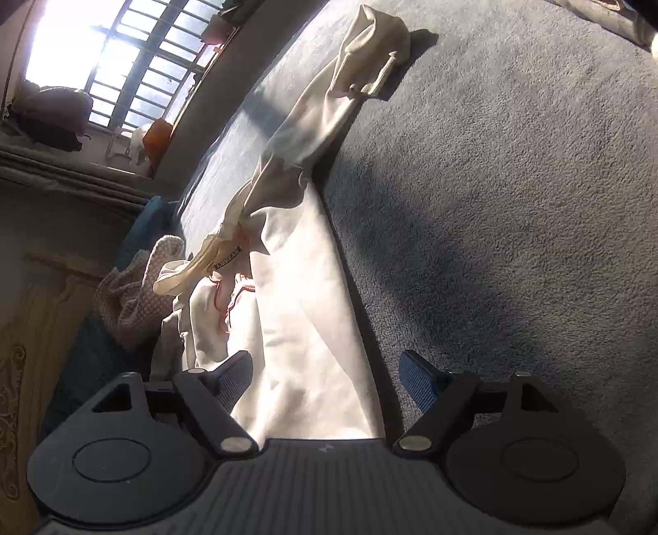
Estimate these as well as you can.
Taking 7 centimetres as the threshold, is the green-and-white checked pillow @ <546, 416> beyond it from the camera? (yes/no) I can't find the green-and-white checked pillow in this picture.
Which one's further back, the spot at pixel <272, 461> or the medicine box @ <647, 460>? I can't spot any medicine box.
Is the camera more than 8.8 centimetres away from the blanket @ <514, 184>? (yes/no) yes
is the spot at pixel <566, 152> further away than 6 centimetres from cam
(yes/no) yes
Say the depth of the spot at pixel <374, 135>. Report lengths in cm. ~28.7 centimetres
